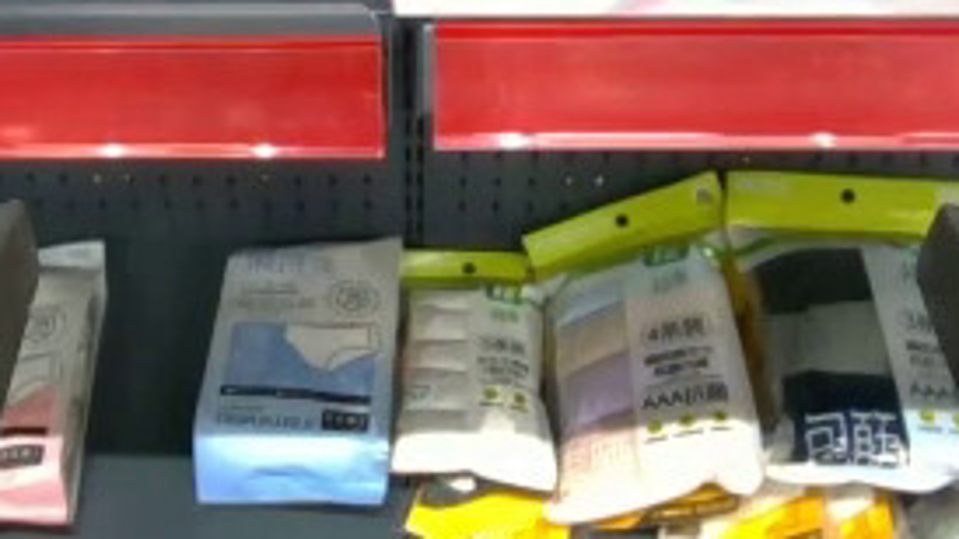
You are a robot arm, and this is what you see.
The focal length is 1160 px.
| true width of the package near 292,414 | 0.114 meters |
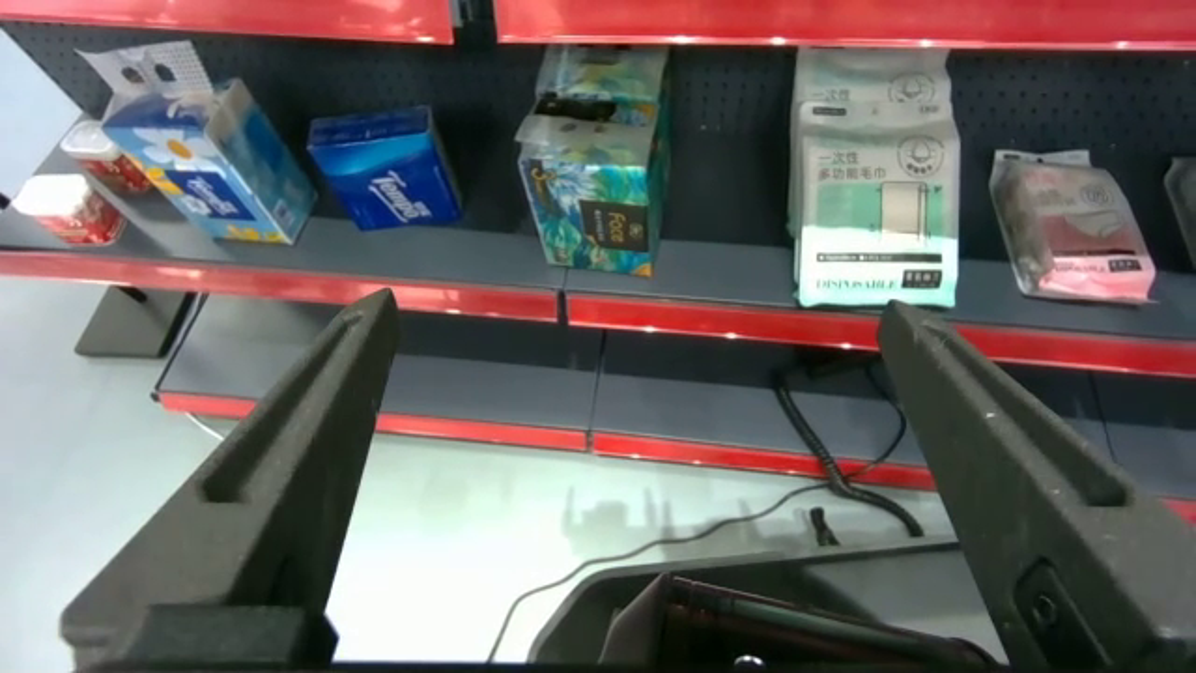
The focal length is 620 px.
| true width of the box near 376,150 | 0.147 meters |
